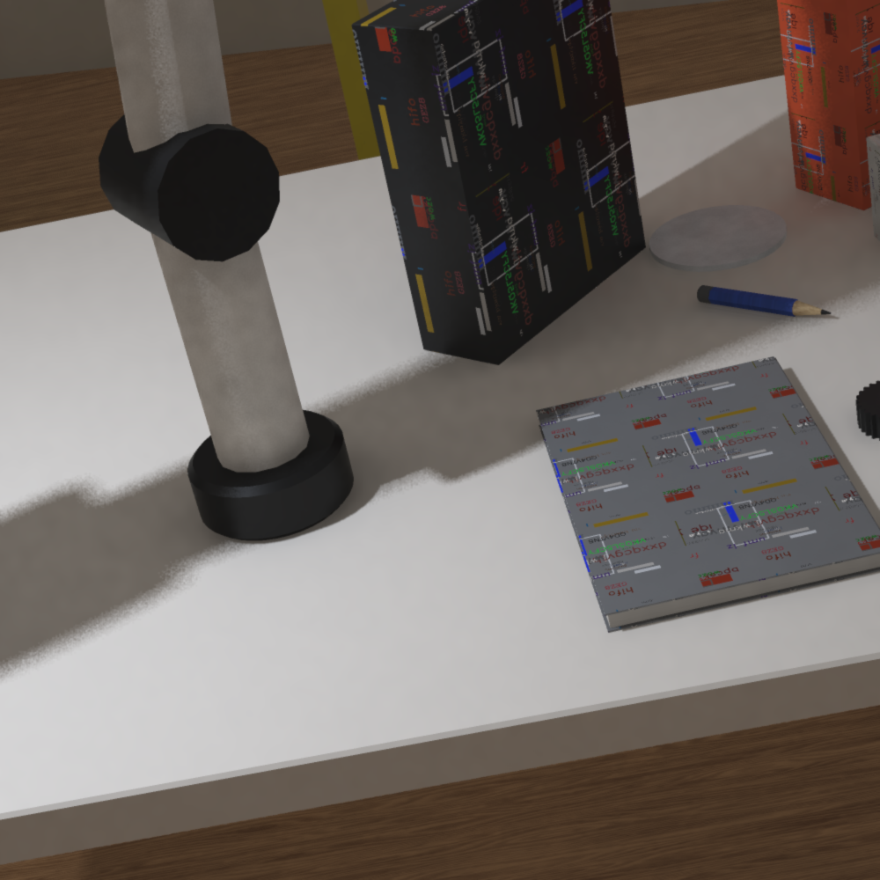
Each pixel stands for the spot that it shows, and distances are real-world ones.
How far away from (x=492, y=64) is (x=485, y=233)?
0.097 meters

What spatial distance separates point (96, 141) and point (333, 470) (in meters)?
2.922

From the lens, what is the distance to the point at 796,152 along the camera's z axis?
122.6cm

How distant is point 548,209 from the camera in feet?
3.664

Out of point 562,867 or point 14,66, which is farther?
point 14,66

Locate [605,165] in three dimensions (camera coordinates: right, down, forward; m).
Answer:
(0.104, -0.173, 1.154)

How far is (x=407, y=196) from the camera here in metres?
1.082

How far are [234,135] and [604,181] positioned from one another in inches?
13.20

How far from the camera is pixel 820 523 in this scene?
34.89 inches

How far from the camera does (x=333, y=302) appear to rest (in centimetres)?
123.0

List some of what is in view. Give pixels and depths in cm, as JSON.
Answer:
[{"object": "box", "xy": [501, 161], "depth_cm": 107.1}]

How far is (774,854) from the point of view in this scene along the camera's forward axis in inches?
66.62

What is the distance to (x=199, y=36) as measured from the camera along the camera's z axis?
0.876 m

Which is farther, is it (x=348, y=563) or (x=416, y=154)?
(x=416, y=154)

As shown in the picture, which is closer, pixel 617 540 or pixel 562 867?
pixel 617 540

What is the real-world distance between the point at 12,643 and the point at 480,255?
34.9 centimetres

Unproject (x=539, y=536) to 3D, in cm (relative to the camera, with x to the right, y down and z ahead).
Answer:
(5.1, 5.0, 94.3)

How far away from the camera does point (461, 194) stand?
105.3 cm
